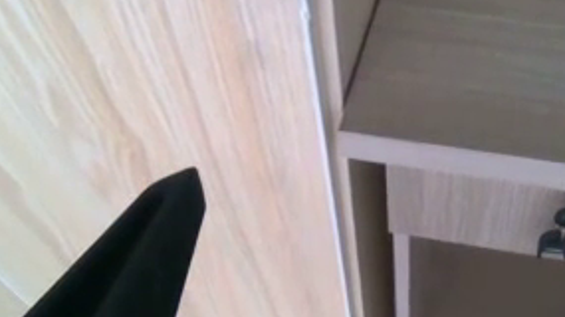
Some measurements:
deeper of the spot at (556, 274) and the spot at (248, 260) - The spot at (556, 274)
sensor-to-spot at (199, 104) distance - 458 mm
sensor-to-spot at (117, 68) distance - 453 mm
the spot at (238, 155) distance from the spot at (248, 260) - 171 mm
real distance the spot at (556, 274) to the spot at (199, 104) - 735 mm
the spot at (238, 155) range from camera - 495 mm
